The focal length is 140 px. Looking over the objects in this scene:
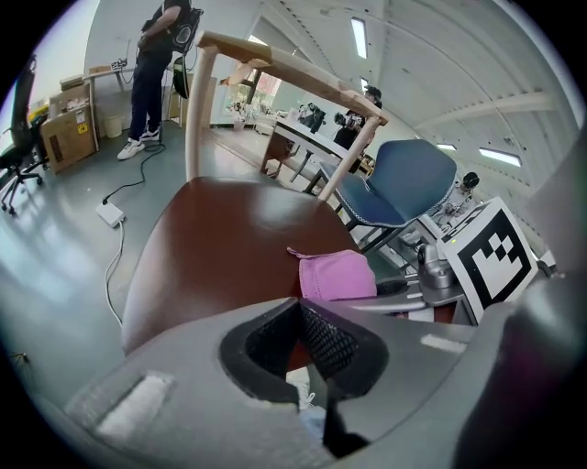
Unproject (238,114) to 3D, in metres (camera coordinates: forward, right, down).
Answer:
(2.333, -1.204, -2.514)

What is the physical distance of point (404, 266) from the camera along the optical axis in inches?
53.68

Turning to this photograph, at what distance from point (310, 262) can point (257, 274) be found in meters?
0.07

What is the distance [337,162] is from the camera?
2.763 feet

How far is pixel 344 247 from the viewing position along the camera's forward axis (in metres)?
0.28

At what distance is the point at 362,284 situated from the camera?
14.7 cm

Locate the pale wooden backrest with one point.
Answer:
(276, 69)

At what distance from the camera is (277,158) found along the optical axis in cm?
118.6

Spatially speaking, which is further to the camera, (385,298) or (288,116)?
(288,116)

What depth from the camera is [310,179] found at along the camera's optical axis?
116.5cm

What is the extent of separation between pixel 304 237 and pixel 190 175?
263 mm

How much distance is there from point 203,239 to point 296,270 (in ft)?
0.45

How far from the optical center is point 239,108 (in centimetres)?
229.2

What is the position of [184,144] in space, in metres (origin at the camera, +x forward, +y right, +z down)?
(0.991, -1.060, -0.844)

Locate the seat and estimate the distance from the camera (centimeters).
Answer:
(220,234), 18.5 centimeters

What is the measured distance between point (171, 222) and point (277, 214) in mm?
176

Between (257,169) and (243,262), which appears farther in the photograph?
(257,169)

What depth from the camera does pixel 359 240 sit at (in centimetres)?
147.0

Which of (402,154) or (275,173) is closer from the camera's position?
(402,154)
